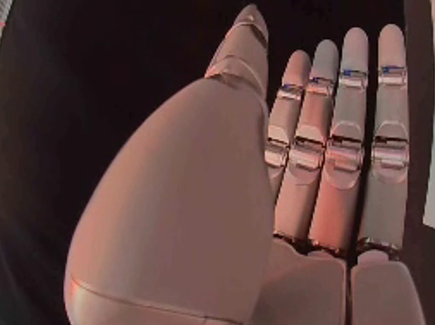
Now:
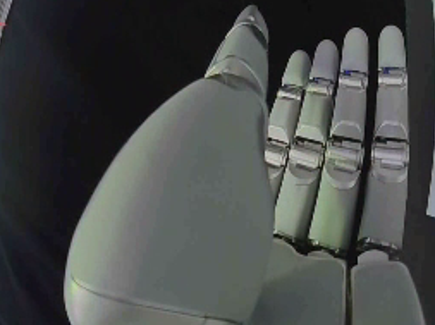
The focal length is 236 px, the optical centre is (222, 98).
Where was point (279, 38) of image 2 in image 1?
[278, 39]
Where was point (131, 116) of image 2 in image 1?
[131, 118]
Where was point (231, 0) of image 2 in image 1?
[231, 2]
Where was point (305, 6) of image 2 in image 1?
[305, 10]
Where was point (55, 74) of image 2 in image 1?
[56, 76]
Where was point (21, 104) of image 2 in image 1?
[21, 104]
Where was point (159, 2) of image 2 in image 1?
[159, 5]
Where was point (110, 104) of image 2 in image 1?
[110, 106]
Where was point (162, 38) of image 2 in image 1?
[162, 41]
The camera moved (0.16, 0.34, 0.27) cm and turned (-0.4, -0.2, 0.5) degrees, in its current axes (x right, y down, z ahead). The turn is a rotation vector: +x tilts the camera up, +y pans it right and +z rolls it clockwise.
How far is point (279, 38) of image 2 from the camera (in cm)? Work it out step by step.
Same point in image 1: (278, 39)
Lens distortion: too large to triangulate
Depth ≈ 58.9 cm
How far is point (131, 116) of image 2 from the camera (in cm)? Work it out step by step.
Same point in image 1: (131, 118)
Lens distortion: too large to triangulate
Depth ≈ 64.5 cm
